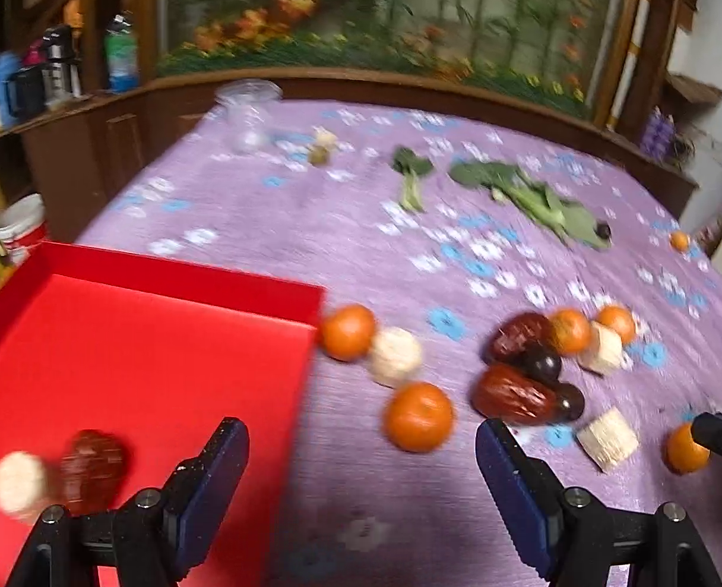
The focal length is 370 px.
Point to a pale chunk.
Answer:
(18, 483)

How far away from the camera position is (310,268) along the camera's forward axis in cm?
26.8

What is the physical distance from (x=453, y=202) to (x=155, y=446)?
34.5 centimetres

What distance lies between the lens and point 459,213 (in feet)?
1.166

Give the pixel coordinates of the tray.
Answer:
(139, 353)

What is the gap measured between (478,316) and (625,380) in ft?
0.422

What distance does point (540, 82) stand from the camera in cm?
115.1

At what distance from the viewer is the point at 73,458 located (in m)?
0.112

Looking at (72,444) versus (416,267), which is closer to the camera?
(72,444)

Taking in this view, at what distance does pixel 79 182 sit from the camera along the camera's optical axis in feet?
3.627

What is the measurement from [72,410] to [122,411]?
0.116ft

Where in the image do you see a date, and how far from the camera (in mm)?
(95,469), 116 mm

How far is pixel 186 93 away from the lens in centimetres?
108.4

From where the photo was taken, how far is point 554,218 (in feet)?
1.150

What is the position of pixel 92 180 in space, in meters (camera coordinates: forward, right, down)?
(1.111, -1.058, -0.472)

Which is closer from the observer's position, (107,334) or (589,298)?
(107,334)

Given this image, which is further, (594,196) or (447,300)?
(594,196)

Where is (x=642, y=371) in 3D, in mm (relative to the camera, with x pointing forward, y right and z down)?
(223, 226, 57)

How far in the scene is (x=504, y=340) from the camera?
20.3 centimetres

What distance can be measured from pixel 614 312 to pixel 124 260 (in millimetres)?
351
